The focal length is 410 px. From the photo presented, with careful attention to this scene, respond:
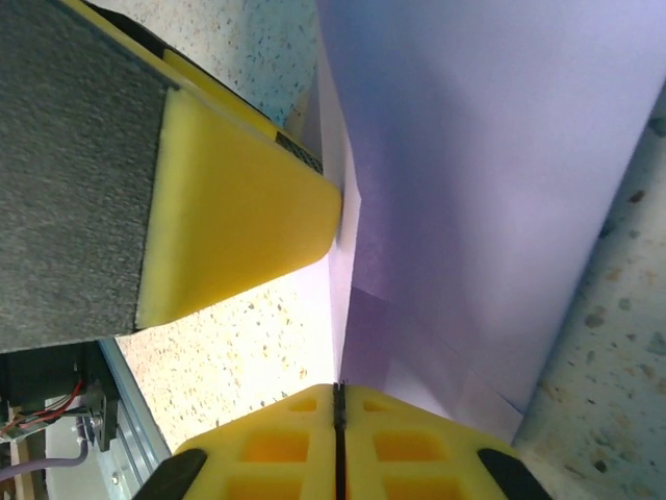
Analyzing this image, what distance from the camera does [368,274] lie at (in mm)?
116

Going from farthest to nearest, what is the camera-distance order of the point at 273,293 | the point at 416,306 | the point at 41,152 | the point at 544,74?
the point at 273,293 > the point at 416,306 > the point at 544,74 > the point at 41,152

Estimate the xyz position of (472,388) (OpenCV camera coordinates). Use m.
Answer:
(0.032, 0.031, 0.093)

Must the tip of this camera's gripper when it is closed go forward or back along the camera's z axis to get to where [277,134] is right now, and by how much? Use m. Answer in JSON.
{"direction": "forward", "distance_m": 0.028}

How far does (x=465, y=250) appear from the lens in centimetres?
9.2

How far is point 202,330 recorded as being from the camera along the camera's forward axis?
205mm

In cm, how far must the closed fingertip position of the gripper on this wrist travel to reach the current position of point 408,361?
2.4

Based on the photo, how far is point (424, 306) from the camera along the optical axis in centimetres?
10.2

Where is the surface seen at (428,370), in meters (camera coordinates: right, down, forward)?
(0.024, 0.029, 0.102)

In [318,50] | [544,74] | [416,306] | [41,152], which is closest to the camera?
[41,152]

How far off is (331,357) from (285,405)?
0.053 meters

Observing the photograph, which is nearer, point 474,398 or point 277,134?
point 474,398

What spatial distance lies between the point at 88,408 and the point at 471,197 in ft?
1.429

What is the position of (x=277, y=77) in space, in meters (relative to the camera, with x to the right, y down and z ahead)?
(-0.020, -0.063, 0.144)

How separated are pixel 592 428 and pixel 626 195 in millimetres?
43

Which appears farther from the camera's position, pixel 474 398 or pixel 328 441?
pixel 474 398

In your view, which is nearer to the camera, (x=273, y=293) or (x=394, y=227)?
(x=394, y=227)

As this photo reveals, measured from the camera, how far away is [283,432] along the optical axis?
2.82 inches

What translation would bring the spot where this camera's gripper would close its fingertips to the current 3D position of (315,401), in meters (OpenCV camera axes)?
(-0.005, -0.005, -0.012)

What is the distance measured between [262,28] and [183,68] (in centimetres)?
4.7

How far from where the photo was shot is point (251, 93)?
0.519 ft

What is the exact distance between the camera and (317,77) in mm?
128

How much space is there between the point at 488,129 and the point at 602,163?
0.023 metres

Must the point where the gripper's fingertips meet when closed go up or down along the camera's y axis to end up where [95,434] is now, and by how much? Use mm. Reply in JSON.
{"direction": "down", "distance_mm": 137}

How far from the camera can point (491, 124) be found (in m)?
0.086

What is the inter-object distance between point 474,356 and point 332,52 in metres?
0.095

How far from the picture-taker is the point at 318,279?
13.3cm
